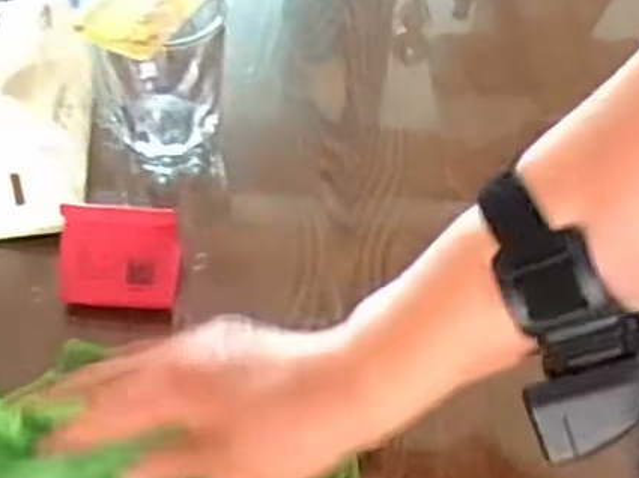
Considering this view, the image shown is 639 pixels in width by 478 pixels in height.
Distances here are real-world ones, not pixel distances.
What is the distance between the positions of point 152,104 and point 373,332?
0.820 ft

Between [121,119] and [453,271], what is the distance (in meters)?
0.265

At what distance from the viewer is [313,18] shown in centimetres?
67.4

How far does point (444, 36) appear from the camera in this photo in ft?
7.713

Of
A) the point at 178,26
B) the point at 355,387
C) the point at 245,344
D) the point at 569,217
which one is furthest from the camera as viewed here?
the point at 178,26

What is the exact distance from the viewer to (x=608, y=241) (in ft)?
1.103

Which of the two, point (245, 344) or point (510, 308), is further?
point (245, 344)

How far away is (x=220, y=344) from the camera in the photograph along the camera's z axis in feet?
1.373

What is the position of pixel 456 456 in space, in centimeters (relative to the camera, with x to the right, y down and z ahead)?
(6.5, 10.3, 44.6)

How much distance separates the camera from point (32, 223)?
0.509m

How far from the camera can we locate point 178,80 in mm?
571

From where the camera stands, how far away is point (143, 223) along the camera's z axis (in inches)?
18.56

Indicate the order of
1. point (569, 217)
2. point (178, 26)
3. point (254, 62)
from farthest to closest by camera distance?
point (254, 62) → point (178, 26) → point (569, 217)

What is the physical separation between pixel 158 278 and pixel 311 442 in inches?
5.50

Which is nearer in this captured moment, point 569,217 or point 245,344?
point 569,217

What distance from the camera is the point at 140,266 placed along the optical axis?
47.8 cm

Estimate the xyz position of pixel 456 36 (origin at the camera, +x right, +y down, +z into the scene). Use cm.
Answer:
(34.2, -50.7, 236.0)

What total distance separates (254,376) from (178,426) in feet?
0.130

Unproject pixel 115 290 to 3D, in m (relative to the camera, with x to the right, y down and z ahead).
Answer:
(-0.106, 0.027, 0.481)

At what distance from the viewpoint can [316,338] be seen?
417mm

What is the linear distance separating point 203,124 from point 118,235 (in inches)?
4.46

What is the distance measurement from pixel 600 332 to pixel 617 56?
2.373 meters

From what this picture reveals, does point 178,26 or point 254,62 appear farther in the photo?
point 254,62
